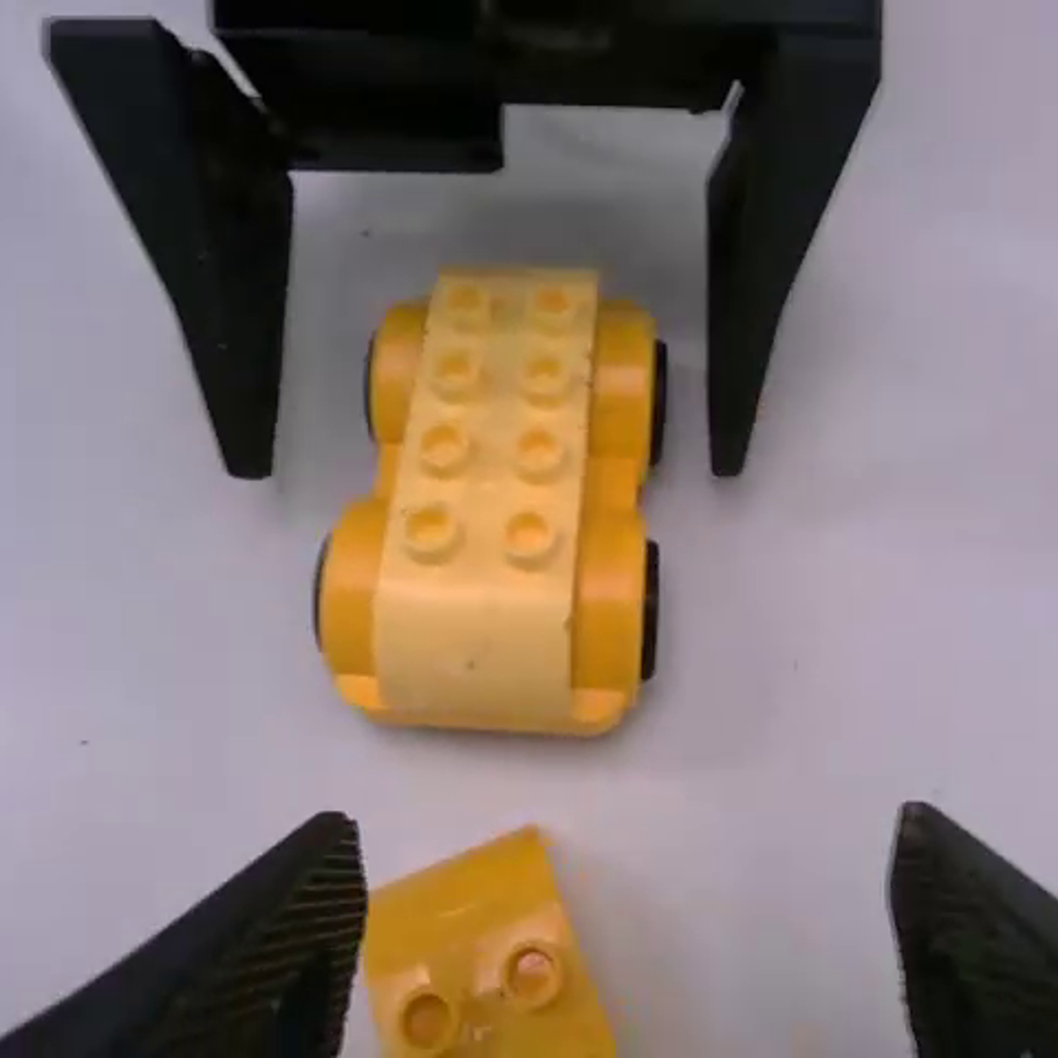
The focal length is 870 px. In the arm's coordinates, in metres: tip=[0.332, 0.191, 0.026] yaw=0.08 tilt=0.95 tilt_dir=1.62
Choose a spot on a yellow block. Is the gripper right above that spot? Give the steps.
Yellow block: pixel (477, 955)
Going straight down, the gripper lands at: (611, 912)
Gap right in the picture ≈ -0.021 m
Gap up in the picture ≈ -0.008 m
Picture right, in the arm's axes = (cos(yaw), sin(yaw)) = (cos(0.08), sin(0.08)) = (0.997, 0.080)
Picture up, in the arm's axes = (-sin(yaw), cos(yaw)) = (-0.080, 0.997)
Move = gap right × picture right + gap up × picture up = -0.021 × (0.997, 0.080) + (-0.008) × (-0.080, 0.997) = (-0.020, -0.010) m
Goal = tip + move = (0.332, 0.191) + (-0.020, -0.010) = (0.312, 0.181) m
Distance to move = √((-0.020)² + (-0.010)²) = 0.022 m
Lined up (within 0.02 m)? 0.022 ≥ 0.02, so no
